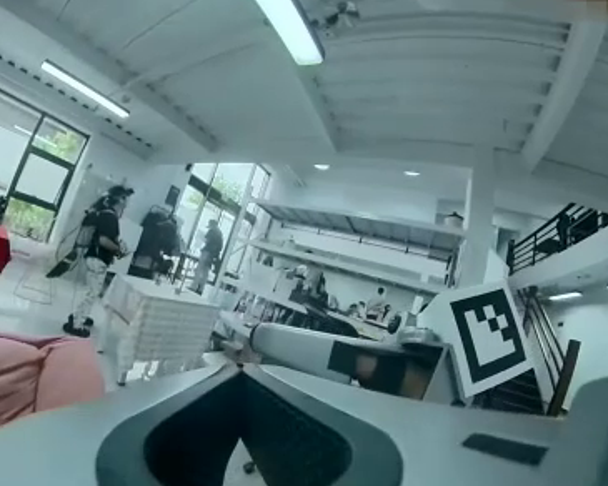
1. How long would a straight line from point 199,230 to point 94,180 be? In feet, please. Reply in plain English.
The distance is about 8.1 feet.
2. How long would a straight line from point 219,192 to point 447,148 be? In feet, please. Reply in plain English.
The distance is about 13.5 feet.
3. How long would a straight line from point 262,25 to point 147,243 be? In feet, please. Reply in plain English.
The distance is about 13.5 feet.
